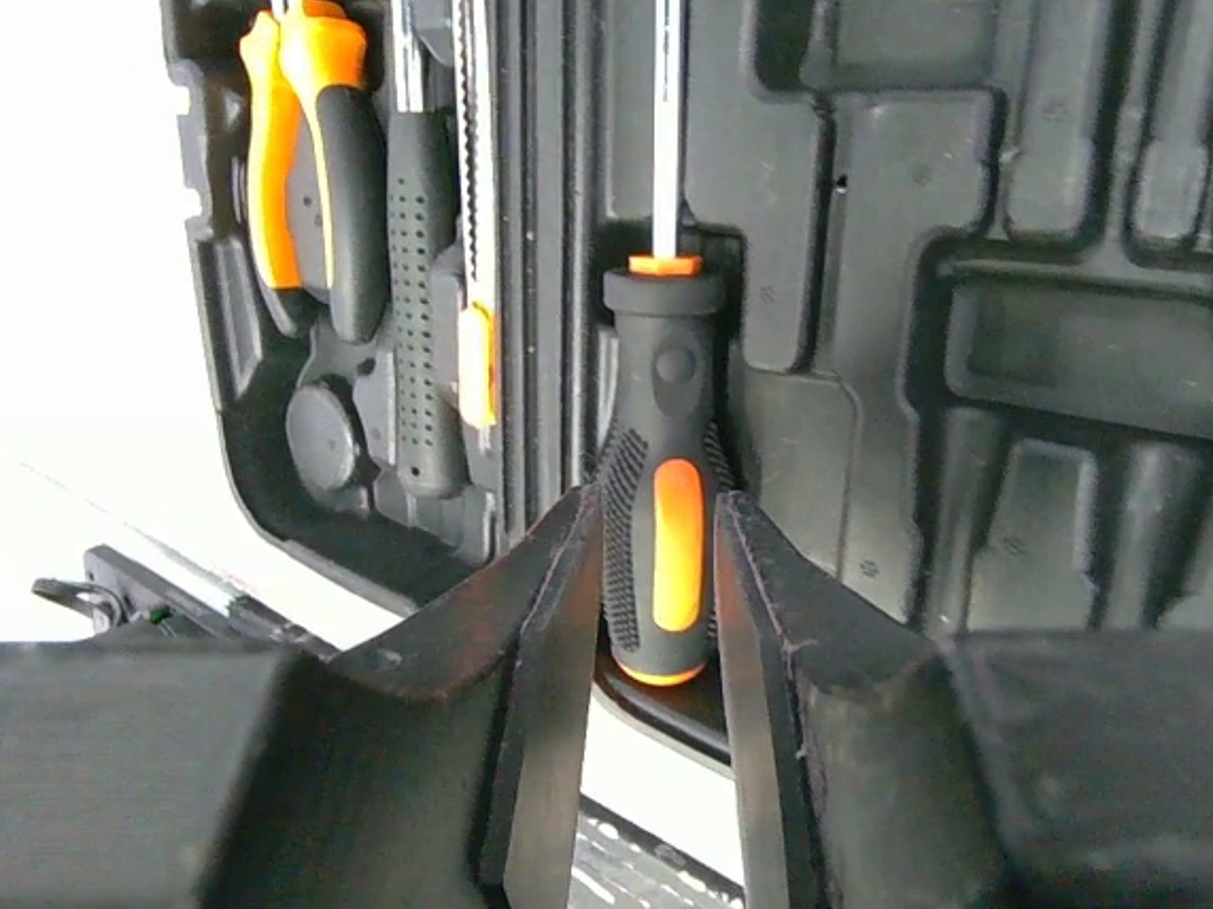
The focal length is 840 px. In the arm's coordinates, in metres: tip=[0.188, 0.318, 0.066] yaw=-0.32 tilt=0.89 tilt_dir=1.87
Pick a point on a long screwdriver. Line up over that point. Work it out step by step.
Long screwdriver: pixel (663, 472)
Where the gripper would land: (748, 469)
Offset right in the image ≈ -0.013 m
Offset up in the image ≈ 0.001 m
Image right, in the arm's axes = (cos(yaw), sin(yaw)) = (cos(-0.32), sin(-0.32)) = (0.949, -0.315)
Image up, in the arm's axes = (-sin(yaw), cos(yaw)) = (0.315, 0.949)
Move = offset right * image right + offset up * image up = -0.013 * (0.949, -0.315) + 0.001 * (0.315, 0.949) = (-0.012, 0.005) m
Goal = tip + move = (0.188, 0.318) + (-0.012, 0.005) = (0.176, 0.323) m
Distance to move = sqrt((-0.012)^2 + 0.005^2) = 0.013 m
Lined up before the move (within 0.02 m)? 0.013 < 0.02, so yes
